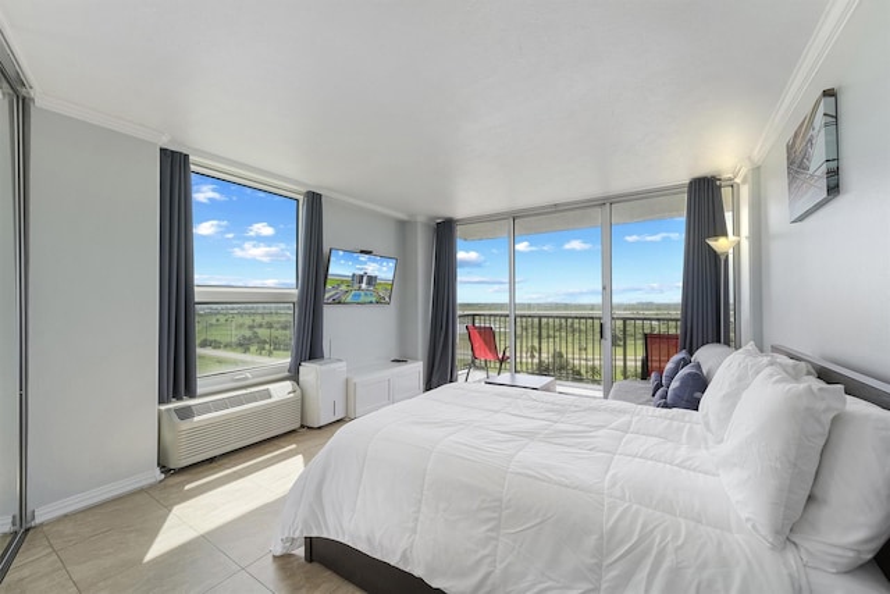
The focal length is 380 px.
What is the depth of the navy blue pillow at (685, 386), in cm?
232.6
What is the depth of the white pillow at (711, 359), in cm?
275.6
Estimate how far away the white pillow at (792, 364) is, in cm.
150.8
